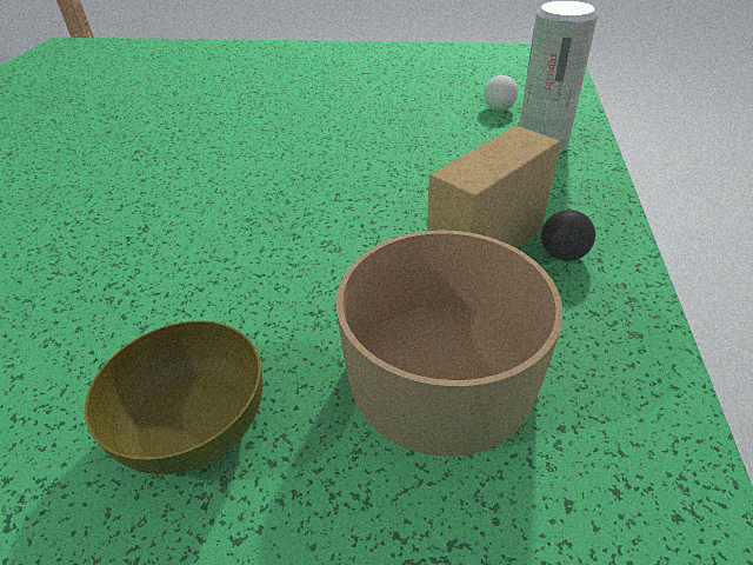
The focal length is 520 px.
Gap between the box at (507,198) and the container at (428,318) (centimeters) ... 2.1
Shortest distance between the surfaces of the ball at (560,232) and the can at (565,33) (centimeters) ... 14.0
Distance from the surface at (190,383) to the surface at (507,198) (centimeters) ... 24.8
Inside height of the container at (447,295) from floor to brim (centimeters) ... 6.3
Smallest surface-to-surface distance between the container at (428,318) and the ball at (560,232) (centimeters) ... 7.7
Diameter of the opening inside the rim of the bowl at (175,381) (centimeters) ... 9.0
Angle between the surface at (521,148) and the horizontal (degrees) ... 0
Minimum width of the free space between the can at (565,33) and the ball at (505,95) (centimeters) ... 5.2
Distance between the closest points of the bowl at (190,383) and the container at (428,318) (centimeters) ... 4.7
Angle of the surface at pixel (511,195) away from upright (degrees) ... 0
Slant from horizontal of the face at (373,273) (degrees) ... 89
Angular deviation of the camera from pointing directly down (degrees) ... 48
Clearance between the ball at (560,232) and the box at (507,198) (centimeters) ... 1.1
